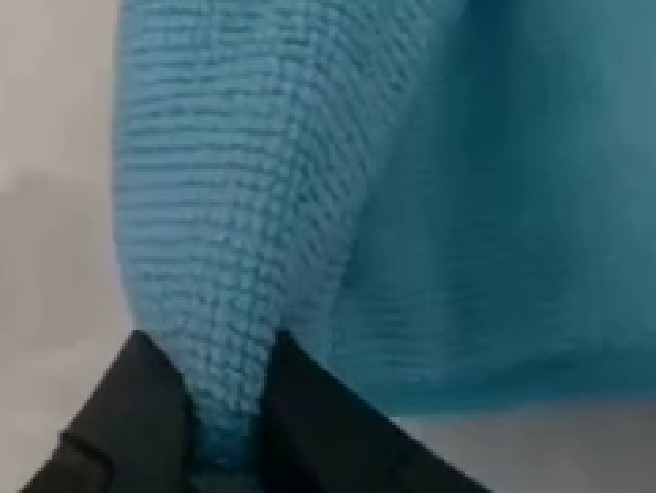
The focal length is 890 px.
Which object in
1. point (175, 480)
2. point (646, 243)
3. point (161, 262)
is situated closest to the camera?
point (175, 480)

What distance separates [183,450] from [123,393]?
1.3cm

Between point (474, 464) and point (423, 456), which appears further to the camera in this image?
point (474, 464)

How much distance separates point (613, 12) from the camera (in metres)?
0.125

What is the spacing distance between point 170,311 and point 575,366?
0.057 m

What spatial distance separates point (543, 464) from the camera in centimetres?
13.0

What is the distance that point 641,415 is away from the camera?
126 millimetres

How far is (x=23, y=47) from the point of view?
0.182 m

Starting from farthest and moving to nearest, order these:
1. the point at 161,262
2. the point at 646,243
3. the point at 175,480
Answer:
the point at 646,243 > the point at 161,262 > the point at 175,480

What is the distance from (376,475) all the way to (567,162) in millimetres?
68

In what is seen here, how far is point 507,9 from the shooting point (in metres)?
0.130

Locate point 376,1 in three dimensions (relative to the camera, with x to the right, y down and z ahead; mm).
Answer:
(5, -29, 106)

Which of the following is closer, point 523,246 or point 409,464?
point 409,464

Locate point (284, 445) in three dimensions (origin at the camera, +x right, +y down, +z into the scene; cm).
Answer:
(-0.4, 1.8, 8.0)

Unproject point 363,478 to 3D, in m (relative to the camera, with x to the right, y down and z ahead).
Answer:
(0.002, 0.018, 0.072)

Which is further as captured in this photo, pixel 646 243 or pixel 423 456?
pixel 646 243

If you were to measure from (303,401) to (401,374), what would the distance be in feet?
0.131

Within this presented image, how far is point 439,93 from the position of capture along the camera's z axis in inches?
5.20

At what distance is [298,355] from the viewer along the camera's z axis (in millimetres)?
99

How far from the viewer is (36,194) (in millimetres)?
177

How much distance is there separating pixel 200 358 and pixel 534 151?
0.190ft

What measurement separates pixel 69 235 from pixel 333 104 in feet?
0.294

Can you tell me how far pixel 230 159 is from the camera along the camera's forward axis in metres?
0.097
